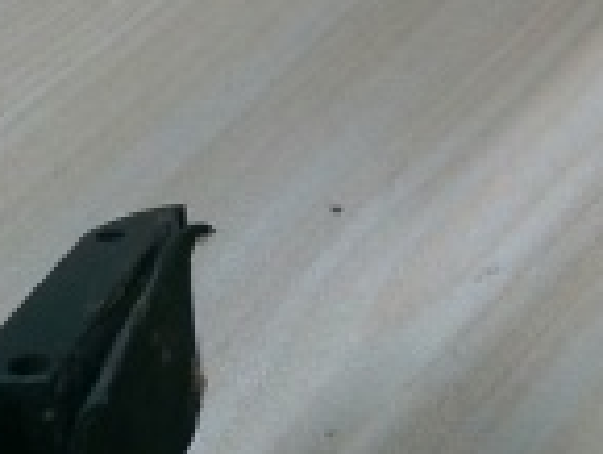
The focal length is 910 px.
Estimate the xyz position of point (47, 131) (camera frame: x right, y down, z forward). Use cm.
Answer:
(-4.4, -1.7, 16.3)

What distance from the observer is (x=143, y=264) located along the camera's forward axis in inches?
3.41

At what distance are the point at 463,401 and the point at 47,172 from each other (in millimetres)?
80

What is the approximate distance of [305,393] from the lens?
0.137 m

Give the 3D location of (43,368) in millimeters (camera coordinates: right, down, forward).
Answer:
(-19, 10, 69)

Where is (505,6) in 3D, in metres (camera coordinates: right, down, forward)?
(0.038, -0.041, 0.166)

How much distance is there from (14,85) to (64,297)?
99 mm

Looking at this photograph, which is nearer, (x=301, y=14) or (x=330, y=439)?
(x=330, y=439)

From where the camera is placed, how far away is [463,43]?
0.163 metres

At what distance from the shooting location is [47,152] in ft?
0.528

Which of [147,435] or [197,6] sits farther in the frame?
[197,6]

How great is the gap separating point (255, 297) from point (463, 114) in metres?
0.048

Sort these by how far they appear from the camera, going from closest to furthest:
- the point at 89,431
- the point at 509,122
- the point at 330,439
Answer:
the point at 89,431 < the point at 330,439 < the point at 509,122

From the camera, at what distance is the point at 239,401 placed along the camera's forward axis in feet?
0.452

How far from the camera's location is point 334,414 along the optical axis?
135mm

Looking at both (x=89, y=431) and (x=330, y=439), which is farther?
(x=330, y=439)

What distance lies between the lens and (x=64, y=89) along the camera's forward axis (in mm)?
167

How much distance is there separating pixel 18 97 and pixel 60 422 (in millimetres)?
111

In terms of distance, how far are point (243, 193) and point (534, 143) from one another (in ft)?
0.165

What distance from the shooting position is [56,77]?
0.551ft

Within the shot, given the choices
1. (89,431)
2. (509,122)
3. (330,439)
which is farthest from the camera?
(509,122)

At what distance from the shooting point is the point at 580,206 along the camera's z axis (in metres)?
0.146

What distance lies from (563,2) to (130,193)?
86 mm
